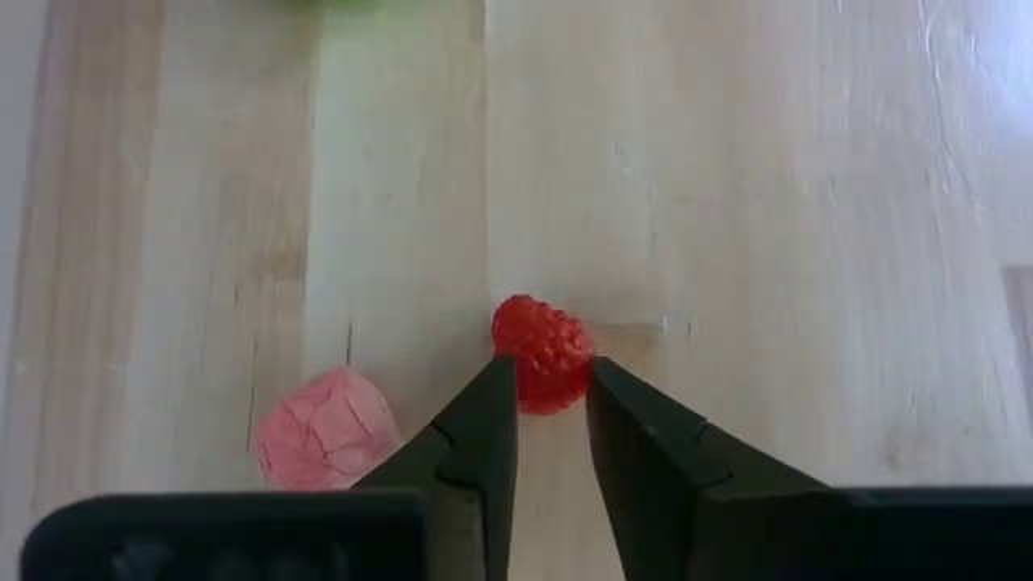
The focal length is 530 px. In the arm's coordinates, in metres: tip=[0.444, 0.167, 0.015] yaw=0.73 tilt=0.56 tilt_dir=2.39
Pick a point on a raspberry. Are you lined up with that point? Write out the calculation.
Raspberry: pixel (539, 336)
Going straight down, the gripper lands at: (562, 377)
Error right in the picture ~ -0.005 m
Error up in the picture ~ 0.008 m
Picture right, in the arm's axes = (cos(yaw), sin(yaw)) = (cos(0.73), sin(0.73)) = (0.745, 0.667)
Picture up, in the arm's axes = (-sin(yaw), cos(yaw)) = (-0.667, 0.745)
Move = error right * picture right + error up * picture up = -0.005 * (0.745, 0.667) + 0.008 * (-0.667, 0.745) = (-0.009, 0.003) m
Goal = tip + move = (0.444, 0.167) + (-0.009, 0.003) = (0.435, 0.170) m
Length of the move = sqrt((-0.009)**2 + 0.003**2) = 0.009 m
Lined up (within 0.02 m)? 0.009 < 0.02, so yes
